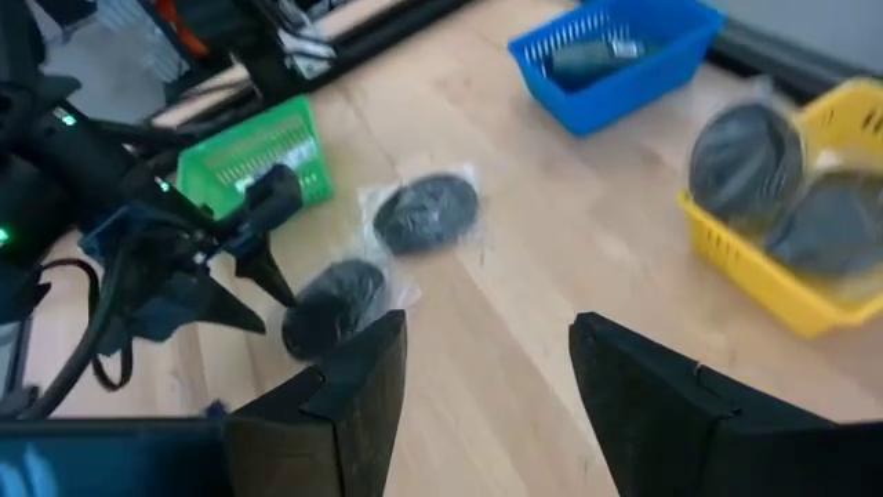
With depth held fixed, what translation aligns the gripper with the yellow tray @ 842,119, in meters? 0.257 metres to the right, then 0.035 metres up
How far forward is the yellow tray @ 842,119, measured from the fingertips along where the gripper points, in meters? About 0.216 metres
